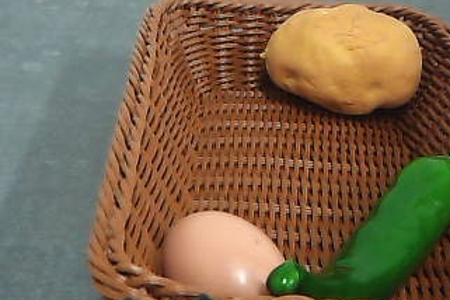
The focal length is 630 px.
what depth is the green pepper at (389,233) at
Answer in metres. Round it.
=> 0.27 metres
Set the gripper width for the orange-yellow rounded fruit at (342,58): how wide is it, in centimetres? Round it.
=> 9 centimetres
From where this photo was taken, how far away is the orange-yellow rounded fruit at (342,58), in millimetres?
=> 370 millimetres
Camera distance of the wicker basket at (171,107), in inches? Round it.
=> 14 inches
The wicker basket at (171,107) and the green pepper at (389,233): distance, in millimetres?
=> 137 millimetres
